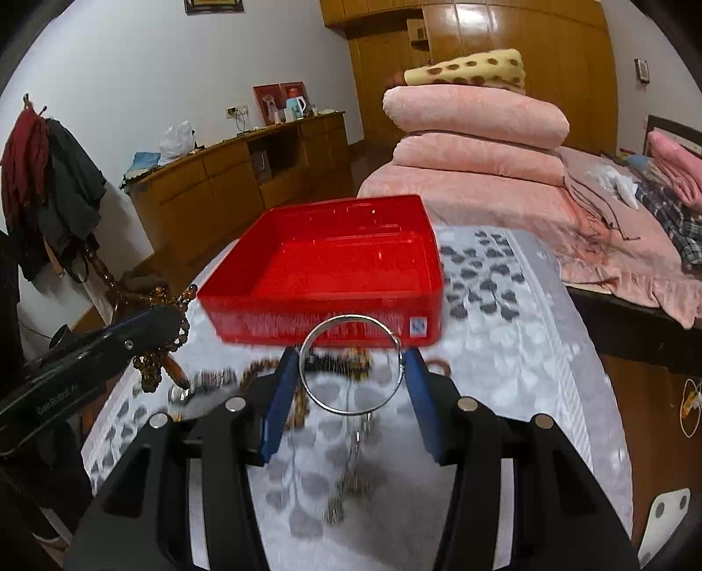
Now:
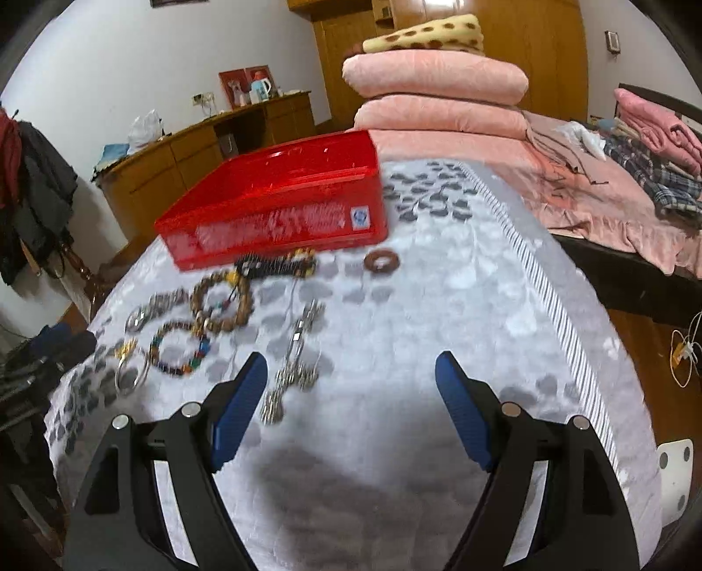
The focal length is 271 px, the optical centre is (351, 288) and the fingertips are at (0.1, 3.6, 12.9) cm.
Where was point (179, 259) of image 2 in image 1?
[224, 333]
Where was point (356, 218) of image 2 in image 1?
[414, 327]
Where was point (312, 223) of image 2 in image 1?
[369, 326]
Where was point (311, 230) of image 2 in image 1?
[367, 332]
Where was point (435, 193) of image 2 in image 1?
[484, 279]
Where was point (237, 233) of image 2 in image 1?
[289, 323]
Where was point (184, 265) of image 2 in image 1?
[228, 338]
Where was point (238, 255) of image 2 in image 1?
[289, 342]
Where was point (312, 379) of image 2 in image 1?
[369, 489]
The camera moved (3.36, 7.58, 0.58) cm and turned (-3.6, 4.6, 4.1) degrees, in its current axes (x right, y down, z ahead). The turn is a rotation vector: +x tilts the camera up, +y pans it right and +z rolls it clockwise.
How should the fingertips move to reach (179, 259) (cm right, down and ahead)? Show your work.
Match in image 1: (224, 333)
Lens distortion: too large to triangulate
Estimated depth ≈ 26.0 cm
Right of the camera ≈ -19.5 cm
Down from the camera ≈ -3.3 cm
From the fingertips = (right, down, depth) - fingertips = (-19.5, -3.3, 26.0) - (0.1, 3.6, 12.9) = (-19.6, -6.9, 13.1) cm
Between the fingers? no
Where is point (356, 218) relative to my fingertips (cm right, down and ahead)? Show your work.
Match in image 1: (414, 327)
Lens distortion: small
With the camera's turn undone = (414, 327) rotated by (3.6, -4.6, -4.1) degrees = (393, 306)
Disparity in y = 306 - 218 = 88 px
Pixels from centre = 306 - 288 = 18 px
Depth = (focal length * move down - pixels from centre * move ahead) / disparity = (271 * 7.58 - 18 * 0.58) / 88 = (2054.18 - 10.44) / 88 = 2043.74 / 88 = 23.2 cm
Right of the camera = (x - centre x) * depth / focal length = (356 - 351) * 23.2 / 271 = 0.4 cm
Down from the camera = (y - centre y) * depth / focal length = (218 - 288) * 23.2 / 271 = -6.0 cm
From the fingertips = (right, down, depth) - fingertips = (0.4, -6.0, 23.2) - (0.1, 3.6, 12.9) = (0.3, -9.6, 10.3) cm
Between the fingers? no
